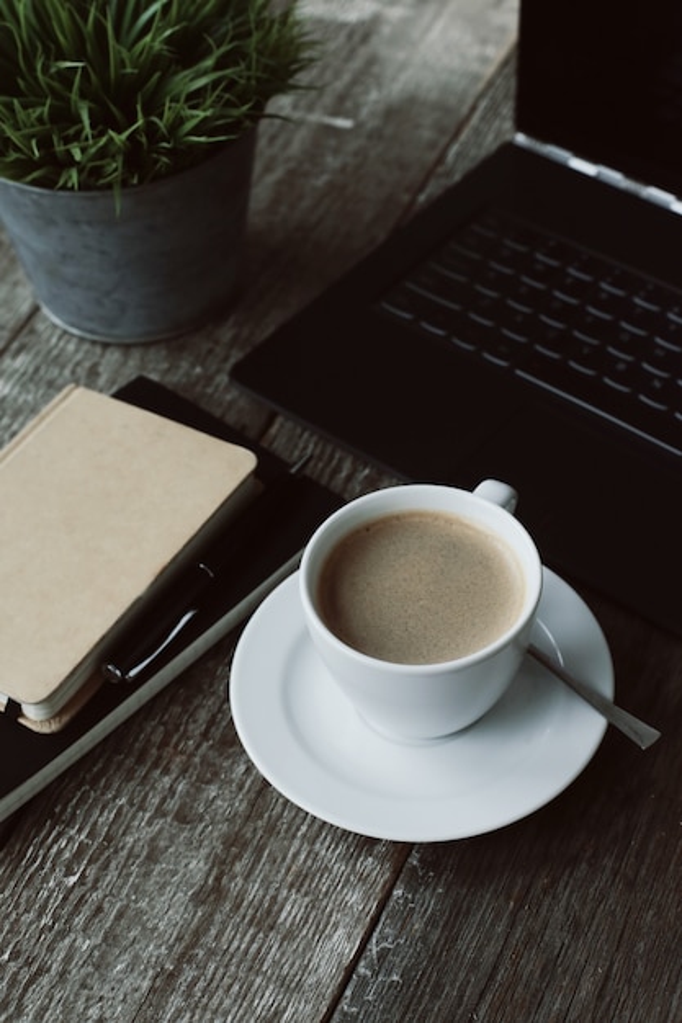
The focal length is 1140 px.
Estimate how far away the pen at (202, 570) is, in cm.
60.8
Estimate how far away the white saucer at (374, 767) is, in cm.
54.5
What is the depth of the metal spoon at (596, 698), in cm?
54.1
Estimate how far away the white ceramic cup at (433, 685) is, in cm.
52.2
